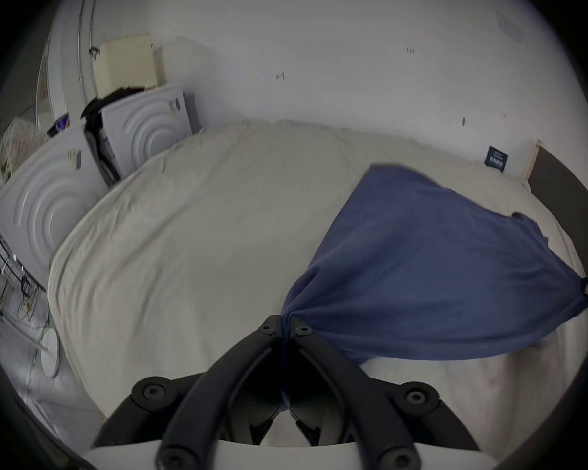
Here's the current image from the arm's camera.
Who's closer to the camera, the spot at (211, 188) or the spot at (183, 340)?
The spot at (183, 340).
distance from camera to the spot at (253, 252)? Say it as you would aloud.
Twenty-five centimetres.
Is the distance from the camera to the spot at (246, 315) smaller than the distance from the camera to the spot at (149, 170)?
Yes.
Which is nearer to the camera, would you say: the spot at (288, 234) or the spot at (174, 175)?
The spot at (288, 234).
